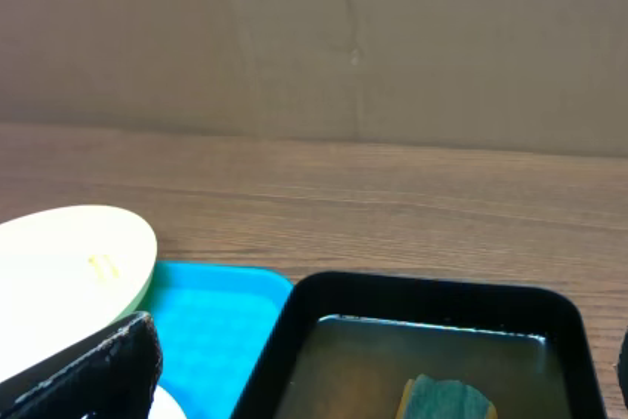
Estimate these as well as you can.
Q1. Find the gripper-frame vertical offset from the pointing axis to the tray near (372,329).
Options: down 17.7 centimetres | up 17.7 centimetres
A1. down 17.7 centimetres

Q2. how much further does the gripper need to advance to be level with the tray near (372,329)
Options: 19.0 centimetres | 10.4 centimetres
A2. 19.0 centimetres

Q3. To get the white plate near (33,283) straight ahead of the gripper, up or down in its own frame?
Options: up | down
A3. down

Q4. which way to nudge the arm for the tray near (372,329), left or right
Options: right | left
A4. left

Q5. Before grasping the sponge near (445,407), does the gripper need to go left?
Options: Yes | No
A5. No

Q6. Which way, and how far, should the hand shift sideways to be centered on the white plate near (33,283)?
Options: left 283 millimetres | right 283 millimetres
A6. left 283 millimetres

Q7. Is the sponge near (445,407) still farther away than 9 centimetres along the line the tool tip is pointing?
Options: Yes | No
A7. Yes

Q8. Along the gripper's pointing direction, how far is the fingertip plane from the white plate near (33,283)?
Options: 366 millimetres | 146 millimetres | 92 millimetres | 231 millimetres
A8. 231 millimetres

